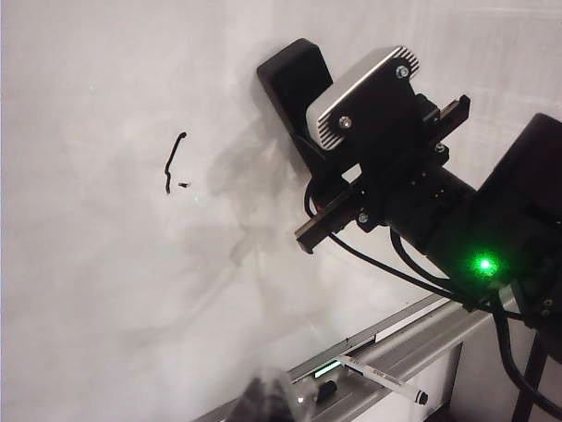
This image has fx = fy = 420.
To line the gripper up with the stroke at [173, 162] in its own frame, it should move 93mm left and 36mm down.
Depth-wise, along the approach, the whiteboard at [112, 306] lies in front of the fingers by 192mm.
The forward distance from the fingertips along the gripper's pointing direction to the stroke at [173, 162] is 240mm.
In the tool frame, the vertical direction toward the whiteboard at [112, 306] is down.
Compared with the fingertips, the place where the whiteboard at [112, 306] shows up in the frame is higher.
